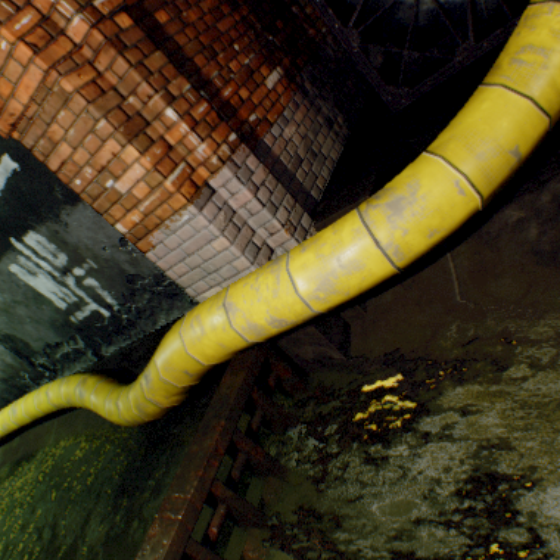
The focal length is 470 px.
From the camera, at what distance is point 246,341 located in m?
2.89

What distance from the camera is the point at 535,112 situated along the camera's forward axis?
219 centimetres

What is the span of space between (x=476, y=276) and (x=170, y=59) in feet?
7.53

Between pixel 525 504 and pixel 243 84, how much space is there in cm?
318

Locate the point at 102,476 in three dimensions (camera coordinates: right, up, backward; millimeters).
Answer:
(-1818, -2010, -4970)

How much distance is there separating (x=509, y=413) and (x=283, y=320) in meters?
1.22

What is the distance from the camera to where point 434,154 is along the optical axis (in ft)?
7.65

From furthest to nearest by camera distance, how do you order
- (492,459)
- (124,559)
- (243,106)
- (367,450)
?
(124,559)
(243,106)
(367,450)
(492,459)

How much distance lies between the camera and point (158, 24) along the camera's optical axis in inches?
122

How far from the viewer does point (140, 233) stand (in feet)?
10.3

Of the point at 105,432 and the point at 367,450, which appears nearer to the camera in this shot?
the point at 367,450

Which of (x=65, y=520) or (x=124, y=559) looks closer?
(x=124, y=559)

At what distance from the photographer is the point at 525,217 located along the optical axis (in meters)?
2.61

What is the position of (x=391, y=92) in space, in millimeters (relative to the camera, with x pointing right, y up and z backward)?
(884, 1492, -3654)

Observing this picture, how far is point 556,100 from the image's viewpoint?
86.4 inches

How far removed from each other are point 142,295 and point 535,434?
3806 mm

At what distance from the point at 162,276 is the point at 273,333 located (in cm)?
204

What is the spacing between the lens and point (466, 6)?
3115 mm

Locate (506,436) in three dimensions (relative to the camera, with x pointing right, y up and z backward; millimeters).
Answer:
(1021, -702, -2138)

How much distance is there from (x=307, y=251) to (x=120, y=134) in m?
1.24

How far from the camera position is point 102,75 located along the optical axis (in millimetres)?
2696

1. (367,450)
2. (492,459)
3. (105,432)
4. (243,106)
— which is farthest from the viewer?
(105,432)
